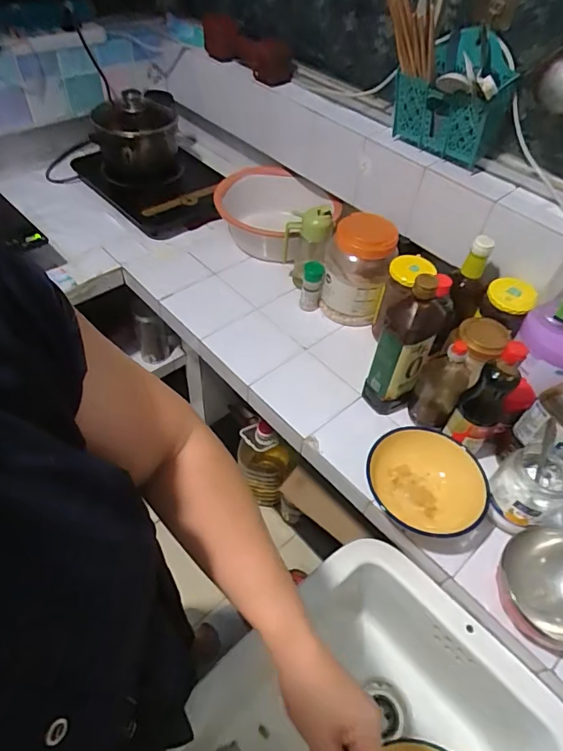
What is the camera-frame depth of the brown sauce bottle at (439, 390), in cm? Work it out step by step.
Edges: (465, 344), (414, 425)
Actual size parallel to the image plane: about 16.1 cm
Size in pixels = sqrt((465 - 414)^2 + (425 - 344)^2) = 96 px
Focal length: about 460 px
Distance from the camera = focal length * actual size / size in pixels = 460 * 16.1 / 96 = 77.1 cm
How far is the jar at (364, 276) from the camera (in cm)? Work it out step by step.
Edges: (375, 214), (339, 324)
Actual size parallel to the image plane: about 23.4 cm
Size in pixels = sqrt((375 - 339)^2 + (324 - 214)^2) = 116 px
Distance from the camera = focal length * actual size / size in pixels = 460 * 23.4 / 116 = 92.8 cm
